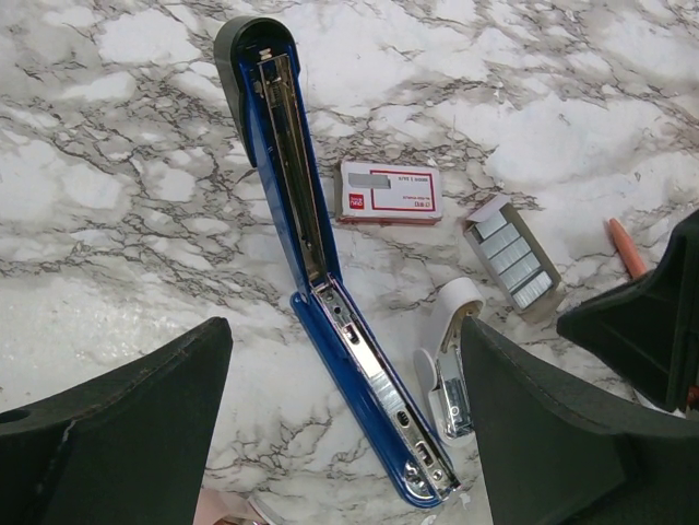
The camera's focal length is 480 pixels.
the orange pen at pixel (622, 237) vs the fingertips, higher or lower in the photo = higher
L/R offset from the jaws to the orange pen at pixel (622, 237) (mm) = 204 to the right
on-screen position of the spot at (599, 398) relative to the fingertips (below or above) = below
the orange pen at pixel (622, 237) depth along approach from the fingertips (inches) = 7
